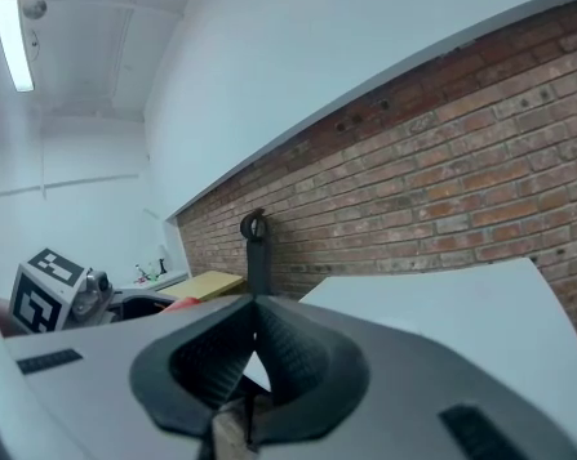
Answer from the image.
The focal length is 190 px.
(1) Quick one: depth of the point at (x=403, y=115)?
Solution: 56 centimeters
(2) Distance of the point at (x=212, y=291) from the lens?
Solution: 123 centimeters
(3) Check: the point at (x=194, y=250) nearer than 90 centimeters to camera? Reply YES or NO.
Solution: NO
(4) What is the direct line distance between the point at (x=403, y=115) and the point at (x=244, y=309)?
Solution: 76 centimeters
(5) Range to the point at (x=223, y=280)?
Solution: 141 centimeters
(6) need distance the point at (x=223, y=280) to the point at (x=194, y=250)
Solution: 83 centimeters
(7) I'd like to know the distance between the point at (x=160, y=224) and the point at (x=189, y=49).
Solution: 198 centimeters
